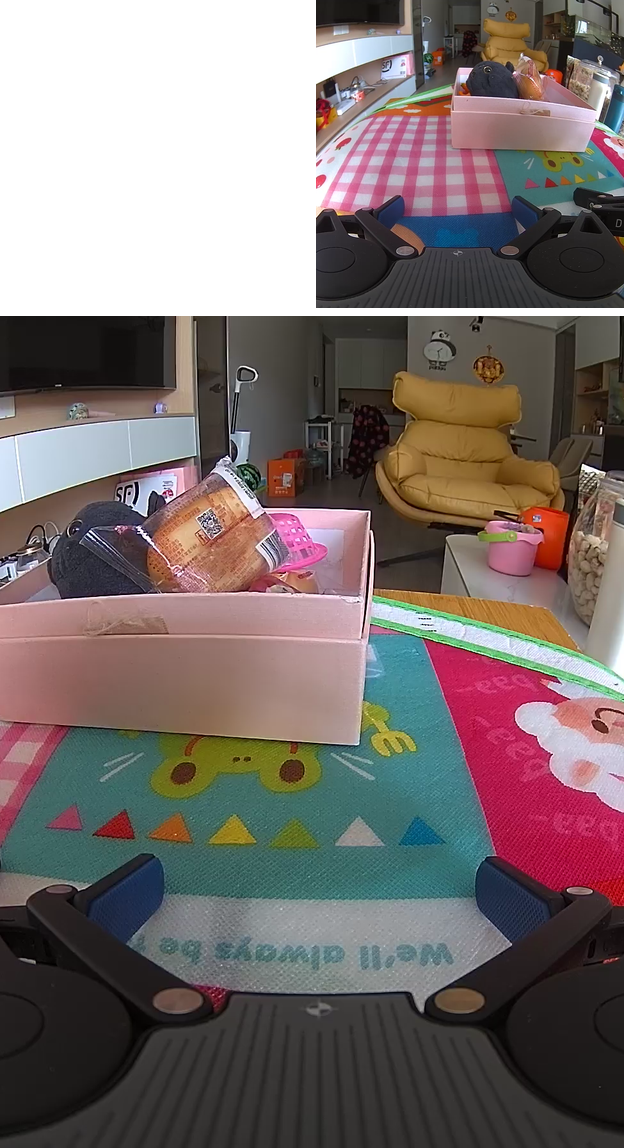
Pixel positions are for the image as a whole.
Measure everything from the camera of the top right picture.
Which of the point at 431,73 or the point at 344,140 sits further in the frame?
the point at 431,73

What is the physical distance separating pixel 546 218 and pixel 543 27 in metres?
5.508

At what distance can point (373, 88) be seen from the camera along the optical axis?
4.459 ft

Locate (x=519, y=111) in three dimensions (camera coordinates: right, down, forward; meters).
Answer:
(0.057, -0.048, 0.193)

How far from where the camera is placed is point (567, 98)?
260 mm

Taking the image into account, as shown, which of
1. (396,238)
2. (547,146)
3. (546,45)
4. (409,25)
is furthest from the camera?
(546,45)

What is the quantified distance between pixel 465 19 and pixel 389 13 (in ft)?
15.266

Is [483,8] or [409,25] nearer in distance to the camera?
[409,25]

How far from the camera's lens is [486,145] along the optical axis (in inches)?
8.66

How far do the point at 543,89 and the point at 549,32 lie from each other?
4.937m

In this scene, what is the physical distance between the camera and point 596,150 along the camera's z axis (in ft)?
0.787

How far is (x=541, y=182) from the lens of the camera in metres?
0.183

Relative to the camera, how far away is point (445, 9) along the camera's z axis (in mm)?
4189

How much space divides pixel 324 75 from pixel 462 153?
0.963 meters

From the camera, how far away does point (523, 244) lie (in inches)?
2.56

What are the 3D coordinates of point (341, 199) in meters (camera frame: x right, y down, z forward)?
(-0.130, 0.046, 0.141)

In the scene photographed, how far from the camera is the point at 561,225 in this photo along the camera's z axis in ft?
0.267
